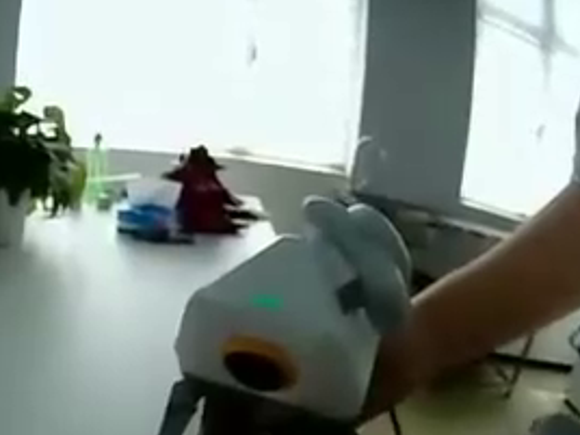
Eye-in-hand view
The surface at <94, 340> or the surface at <479, 310>: which one is nearer the camera?

the surface at <479, 310>

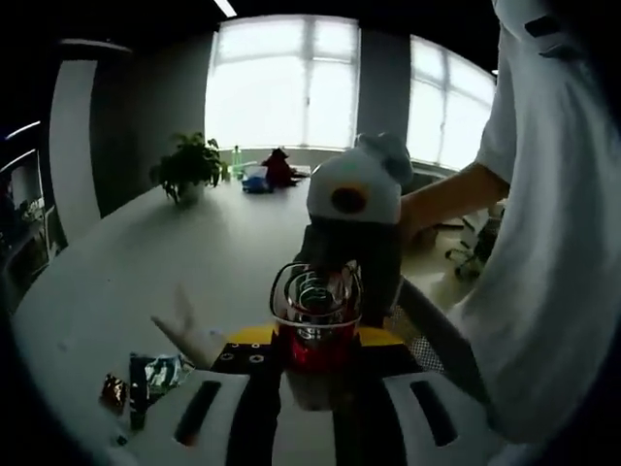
The surface at <222, 165> or the surface at <176, 235>: which one is nearer the camera?

the surface at <176, 235>

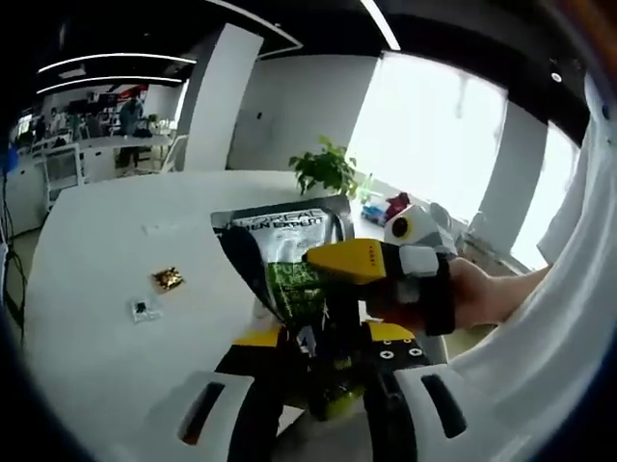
The plant at <323, 168> or the surface at <161, 110>: which one is nearer the camera?

the plant at <323, 168>

